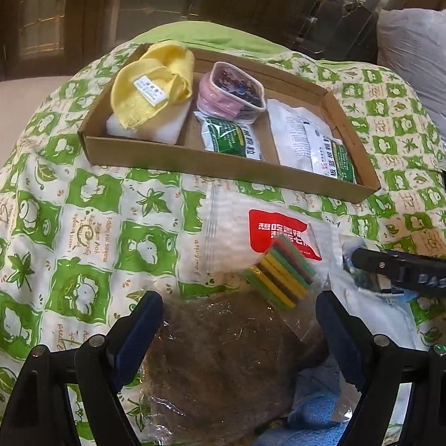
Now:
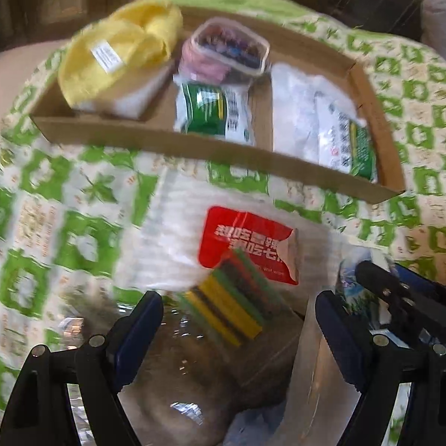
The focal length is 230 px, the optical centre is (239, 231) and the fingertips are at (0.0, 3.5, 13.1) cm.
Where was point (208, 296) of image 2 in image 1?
[269, 270]
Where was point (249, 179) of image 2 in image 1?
[267, 191]
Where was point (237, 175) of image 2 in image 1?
[258, 189]
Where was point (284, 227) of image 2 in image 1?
[302, 223]
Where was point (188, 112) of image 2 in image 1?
[214, 141]
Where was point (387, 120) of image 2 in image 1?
[358, 136]
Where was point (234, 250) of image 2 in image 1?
[277, 237]
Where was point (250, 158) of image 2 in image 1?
[266, 175]
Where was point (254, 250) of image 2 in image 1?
[288, 238]
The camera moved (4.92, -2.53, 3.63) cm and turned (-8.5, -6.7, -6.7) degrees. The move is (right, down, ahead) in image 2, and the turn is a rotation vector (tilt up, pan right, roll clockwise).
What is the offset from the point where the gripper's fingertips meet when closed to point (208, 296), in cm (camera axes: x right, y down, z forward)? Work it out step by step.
Same point in image 1: (269, 270)
Lens distortion: small
Corrected for the turn = (269, 270) rotated by (8.5, 6.7, 6.7) degrees = (293, 241)
Shift in x = 293 - 208 = 85 px
Pixels from centre = 293 - 239 = 54 px
Depth = (focal length * move right - pixels from centre * move ahead) / shift = (230 * 4.92 - 54 * 3.63) / 85 = (1131.6 - 196.02) / 85 = 935.58 / 85 = 11.0 cm
Right of the camera = (x - centre x) * depth / focal length = (208 - 239) * 11.0 / 230 = -1.5 cm
Down from the camera = (y - centre y) * depth / focal length = (296 - 231) * 11.0 / 230 = 3.1 cm
From the fingertips = (right, down, depth) - fingertips = (-1.5, 3.1, 11.0) - (0.0, 3.5, 13.1) = (-1.5, -0.4, -2.1) cm
Is that point where the fingertips would close? yes
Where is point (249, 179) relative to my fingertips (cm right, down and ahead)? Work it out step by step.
Same point in image 1: (267, 191)
Lens distortion: small
Corrected for the turn = (267, 191) rotated by (8.5, 6.7, 6.7) degrees = (303, 159)
Shift in x = 303 - 249 = 54 px
Pixels from centre = 303 - 239 = 64 px
Depth = (focal length * move right - pixels from centre * move ahead) / shift = (230 * 4.92 - 64 * 3.63) / 54 = (1131.6 - 232.32) / 54 = 899.28 / 54 = 16.7 cm
Right of the camera = (x - centre x) * depth / focal length = (249 - 239) * 16.7 / 230 = 0.7 cm
Down from the camera = (y - centre y) * depth / focal length = (179 - 231) * 16.7 / 230 = -3.8 cm
From the fingertips = (right, down, depth) - fingertips = (0.7, -3.8, 16.7) - (0.0, 3.5, 13.1) = (0.7, -7.3, 3.6) cm
Is that point where the fingertips would close? no
